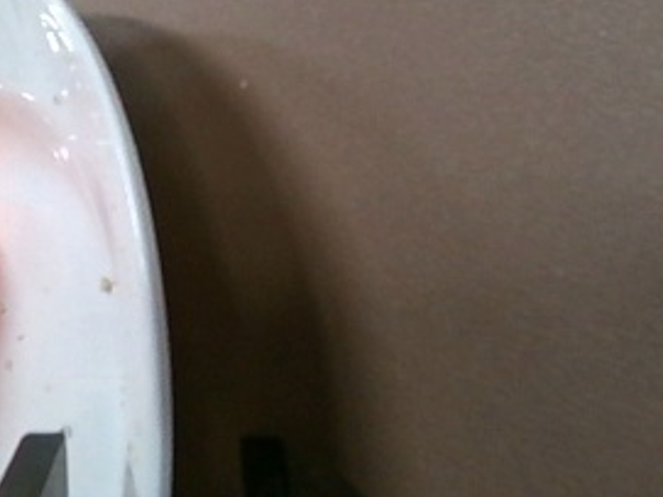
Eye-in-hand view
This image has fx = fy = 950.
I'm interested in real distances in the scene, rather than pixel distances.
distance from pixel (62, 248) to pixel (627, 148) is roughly 13.3 cm
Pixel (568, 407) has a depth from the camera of 13.6 cm.
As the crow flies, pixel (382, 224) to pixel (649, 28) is 5.1 cm.
